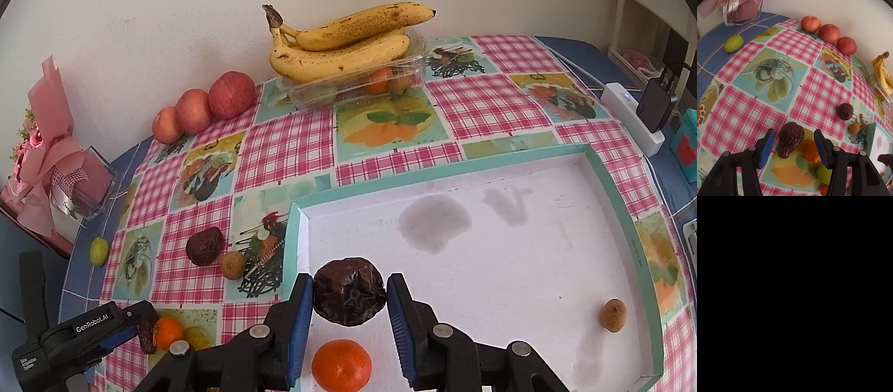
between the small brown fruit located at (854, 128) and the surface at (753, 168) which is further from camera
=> the small brown fruit located at (854, 128)
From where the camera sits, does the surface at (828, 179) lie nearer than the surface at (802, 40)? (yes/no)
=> yes
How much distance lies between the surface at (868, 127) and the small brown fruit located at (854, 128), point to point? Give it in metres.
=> 0.087 meters
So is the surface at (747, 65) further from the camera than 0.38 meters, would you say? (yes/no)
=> no
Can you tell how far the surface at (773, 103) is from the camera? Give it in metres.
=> 0.148 meters
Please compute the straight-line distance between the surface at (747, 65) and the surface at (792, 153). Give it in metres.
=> 0.180 meters
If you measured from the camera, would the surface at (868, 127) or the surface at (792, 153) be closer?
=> the surface at (792, 153)
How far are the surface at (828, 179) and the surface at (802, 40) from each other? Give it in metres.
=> 0.317 meters
